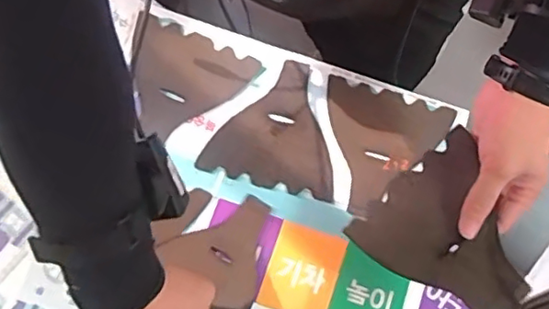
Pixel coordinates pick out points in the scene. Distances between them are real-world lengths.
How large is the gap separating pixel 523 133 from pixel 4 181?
54.2 cm

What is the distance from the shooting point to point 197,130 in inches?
26.09

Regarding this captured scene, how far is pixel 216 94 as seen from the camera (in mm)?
671

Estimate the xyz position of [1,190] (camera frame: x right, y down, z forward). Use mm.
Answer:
(-289, 36, 679)

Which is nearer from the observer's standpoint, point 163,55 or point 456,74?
point 163,55

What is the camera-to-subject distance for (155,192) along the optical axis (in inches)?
18.60

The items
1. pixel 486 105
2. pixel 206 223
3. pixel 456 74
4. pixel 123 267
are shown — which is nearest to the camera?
pixel 123 267

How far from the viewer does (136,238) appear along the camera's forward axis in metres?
0.444

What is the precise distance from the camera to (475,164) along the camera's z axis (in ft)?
1.618

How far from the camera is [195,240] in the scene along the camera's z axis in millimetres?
642

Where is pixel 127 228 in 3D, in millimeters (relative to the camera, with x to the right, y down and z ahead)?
(-100, 50, 432)

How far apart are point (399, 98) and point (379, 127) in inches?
1.62

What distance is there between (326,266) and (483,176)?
212mm

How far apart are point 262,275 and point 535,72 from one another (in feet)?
1.113

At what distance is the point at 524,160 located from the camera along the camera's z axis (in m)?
0.461

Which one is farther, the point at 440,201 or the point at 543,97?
the point at 440,201

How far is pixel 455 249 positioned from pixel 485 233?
0.029m

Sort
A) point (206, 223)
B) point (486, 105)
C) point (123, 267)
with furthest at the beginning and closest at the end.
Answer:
point (206, 223) > point (486, 105) > point (123, 267)

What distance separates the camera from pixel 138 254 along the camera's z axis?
1.482 feet

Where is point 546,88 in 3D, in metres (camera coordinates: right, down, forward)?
(0.217, -0.052, 0.446)

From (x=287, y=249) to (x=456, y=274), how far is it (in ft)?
0.637

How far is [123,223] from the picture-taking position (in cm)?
42.9

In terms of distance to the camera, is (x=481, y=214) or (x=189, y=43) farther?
(x=189, y=43)
